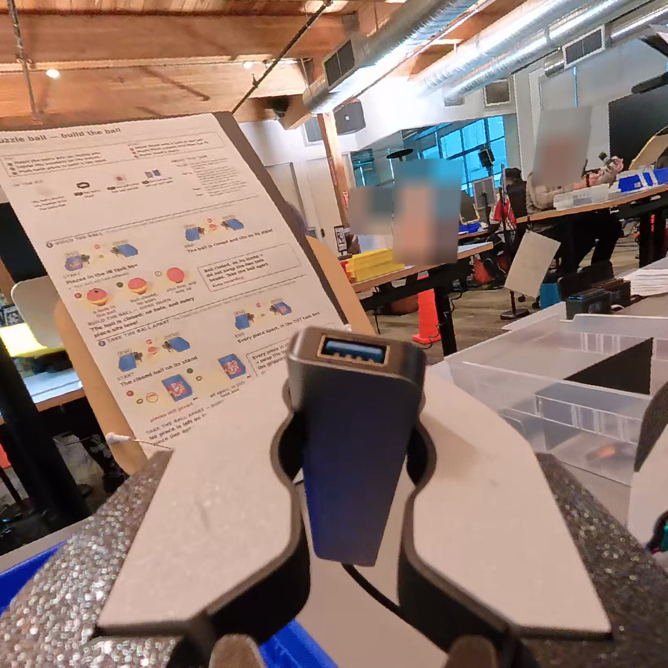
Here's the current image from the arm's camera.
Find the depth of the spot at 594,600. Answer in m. Maybe 0.057 meters.
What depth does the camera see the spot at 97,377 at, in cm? 47.0 centimeters, roughly.
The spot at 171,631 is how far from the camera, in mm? The camera is 56 millimeters from the spot at 171,631.
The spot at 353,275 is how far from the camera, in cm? About 215.5 centimeters from the camera.
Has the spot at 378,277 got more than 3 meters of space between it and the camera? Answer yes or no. no
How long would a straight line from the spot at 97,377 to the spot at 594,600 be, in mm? Best guess: 496 millimeters.
